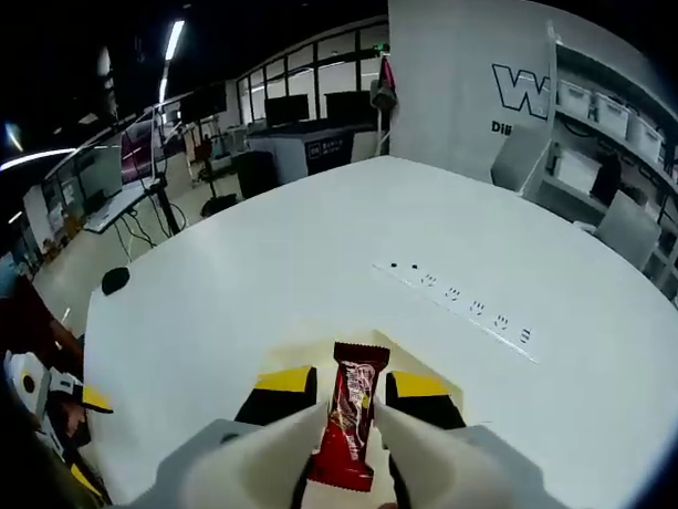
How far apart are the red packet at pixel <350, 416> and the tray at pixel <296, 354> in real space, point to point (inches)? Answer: Straight line: 4.9 inches.
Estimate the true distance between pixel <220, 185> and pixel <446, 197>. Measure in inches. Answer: Estimated: 135.6 inches.
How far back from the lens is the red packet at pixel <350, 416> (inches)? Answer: I'd say 4.2 inches.
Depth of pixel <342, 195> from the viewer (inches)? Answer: It's about 23.3 inches away.
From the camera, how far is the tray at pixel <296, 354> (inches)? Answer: Close to 8.7 inches.
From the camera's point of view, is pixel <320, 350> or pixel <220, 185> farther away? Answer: I'd go with pixel <220, 185>.
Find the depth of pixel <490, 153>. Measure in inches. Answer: About 70.2 inches.
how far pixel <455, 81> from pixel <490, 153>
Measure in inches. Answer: My estimate is 31.6 inches.
